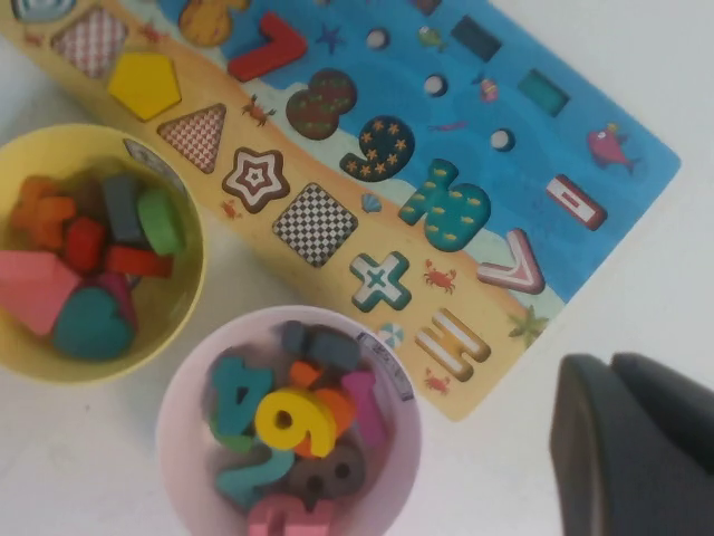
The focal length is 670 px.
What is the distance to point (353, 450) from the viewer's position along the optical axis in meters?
0.338

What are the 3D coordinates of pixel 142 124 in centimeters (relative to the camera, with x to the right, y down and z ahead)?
(-10.8, -7.9, 35.5)

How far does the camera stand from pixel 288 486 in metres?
0.332

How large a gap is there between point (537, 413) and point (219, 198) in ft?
0.657

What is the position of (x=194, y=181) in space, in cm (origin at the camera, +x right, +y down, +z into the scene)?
(-8.0, -4.9, 35.4)

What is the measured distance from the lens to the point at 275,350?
0.339m

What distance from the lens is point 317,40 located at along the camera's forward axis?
362 millimetres

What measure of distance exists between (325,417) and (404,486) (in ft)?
0.162

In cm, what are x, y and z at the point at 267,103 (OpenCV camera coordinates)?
(-4.3, -9.1, 35.7)

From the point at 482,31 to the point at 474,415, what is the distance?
207mm

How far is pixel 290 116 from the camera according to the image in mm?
357

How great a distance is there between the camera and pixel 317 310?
31.2 cm

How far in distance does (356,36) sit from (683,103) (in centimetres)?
17.9

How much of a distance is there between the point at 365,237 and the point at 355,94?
7.7 cm

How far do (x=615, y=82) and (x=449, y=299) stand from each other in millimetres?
149

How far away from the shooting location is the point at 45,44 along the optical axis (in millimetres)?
363

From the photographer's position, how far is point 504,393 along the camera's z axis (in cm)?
35.2

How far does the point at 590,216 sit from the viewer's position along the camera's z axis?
0.359 meters
